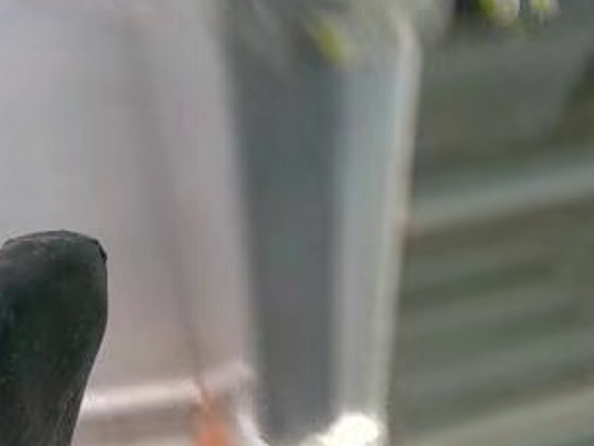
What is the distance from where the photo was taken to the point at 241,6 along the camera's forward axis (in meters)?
0.108

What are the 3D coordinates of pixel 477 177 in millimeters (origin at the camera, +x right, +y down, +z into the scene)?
(65, -16, 281)

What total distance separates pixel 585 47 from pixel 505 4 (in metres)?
0.034

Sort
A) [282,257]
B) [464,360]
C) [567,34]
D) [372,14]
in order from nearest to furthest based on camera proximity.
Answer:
[372,14] → [282,257] → [567,34] → [464,360]

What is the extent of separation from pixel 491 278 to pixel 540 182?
0.550ft

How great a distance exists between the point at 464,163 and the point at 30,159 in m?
0.438

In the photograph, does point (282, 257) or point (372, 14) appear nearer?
point (372, 14)

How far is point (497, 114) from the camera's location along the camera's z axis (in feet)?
0.910

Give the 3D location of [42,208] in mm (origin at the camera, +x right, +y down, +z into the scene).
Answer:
(-213, -12, 662)

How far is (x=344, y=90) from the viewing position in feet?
0.397

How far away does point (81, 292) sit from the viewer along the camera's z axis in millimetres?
98

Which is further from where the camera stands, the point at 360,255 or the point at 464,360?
the point at 464,360

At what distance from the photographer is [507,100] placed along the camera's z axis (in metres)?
0.276

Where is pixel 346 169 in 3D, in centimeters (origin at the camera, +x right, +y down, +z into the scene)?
(0.8, -0.9, 13.1)

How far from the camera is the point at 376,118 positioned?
127 mm

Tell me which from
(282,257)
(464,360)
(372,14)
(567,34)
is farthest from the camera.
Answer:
(464,360)

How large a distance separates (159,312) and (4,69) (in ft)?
0.965

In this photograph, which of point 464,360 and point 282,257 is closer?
point 282,257

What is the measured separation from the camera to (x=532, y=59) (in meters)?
0.272

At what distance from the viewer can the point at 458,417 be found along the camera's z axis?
380 millimetres

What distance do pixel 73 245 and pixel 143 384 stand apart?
0.767 meters

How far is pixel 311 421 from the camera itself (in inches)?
6.94

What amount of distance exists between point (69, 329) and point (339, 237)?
0.062m
